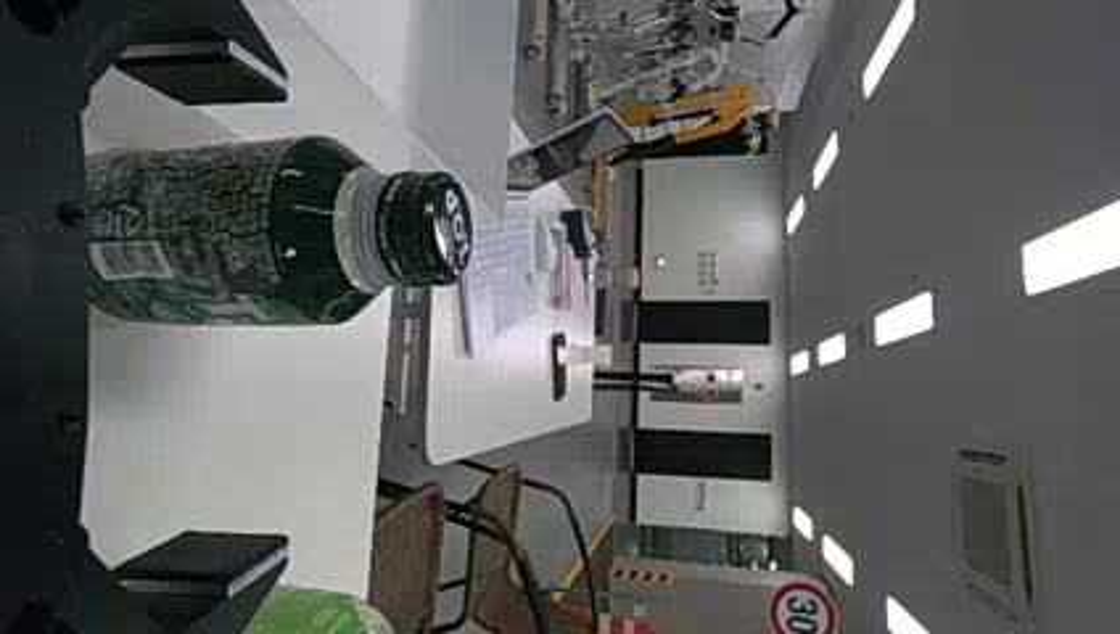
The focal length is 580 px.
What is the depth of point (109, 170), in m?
0.186
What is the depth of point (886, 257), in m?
4.621
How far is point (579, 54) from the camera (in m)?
4.302
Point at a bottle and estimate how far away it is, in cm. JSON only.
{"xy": [254, 233], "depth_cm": 17.1}
